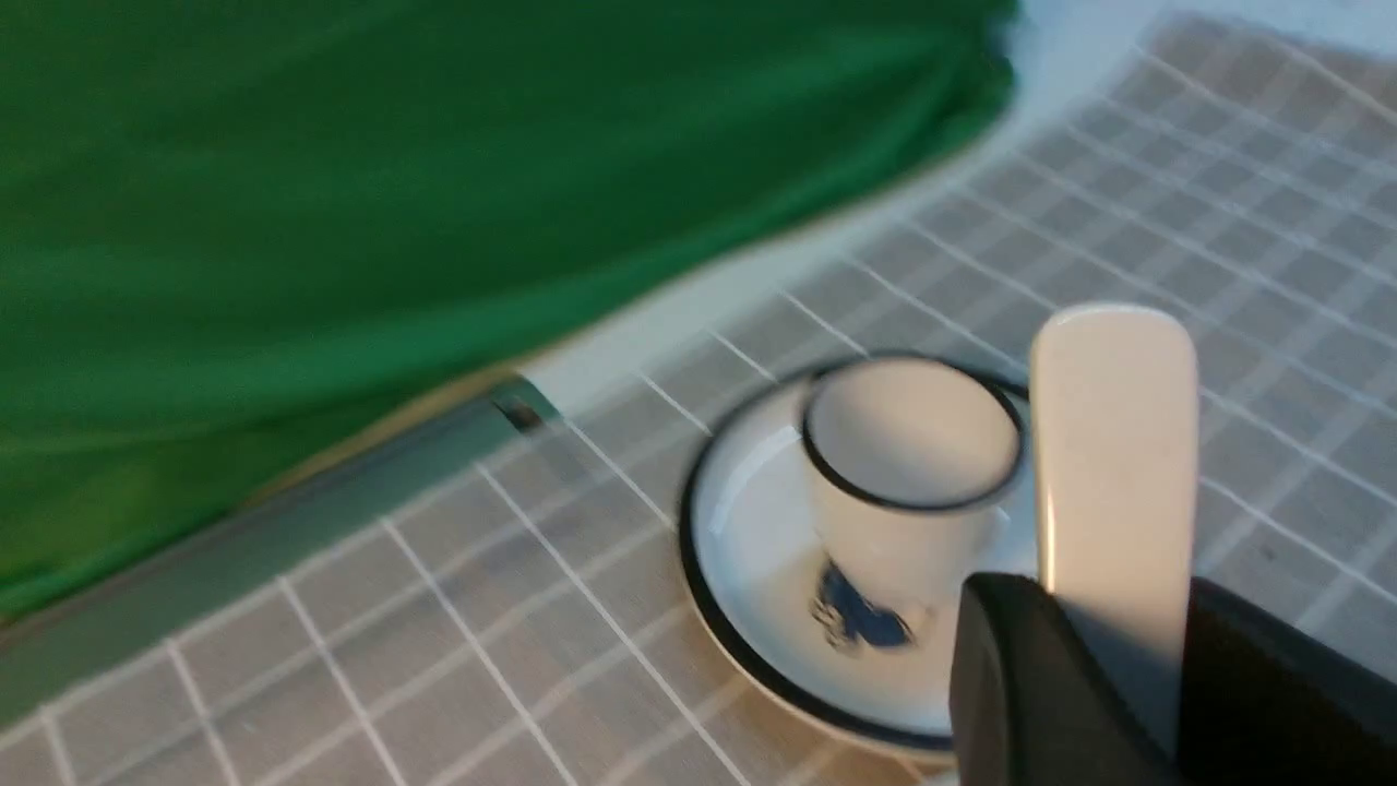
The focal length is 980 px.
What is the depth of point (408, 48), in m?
0.405
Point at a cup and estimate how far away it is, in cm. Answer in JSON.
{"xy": [909, 429], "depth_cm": 35.1}
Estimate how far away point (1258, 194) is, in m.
0.568
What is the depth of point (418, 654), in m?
0.385
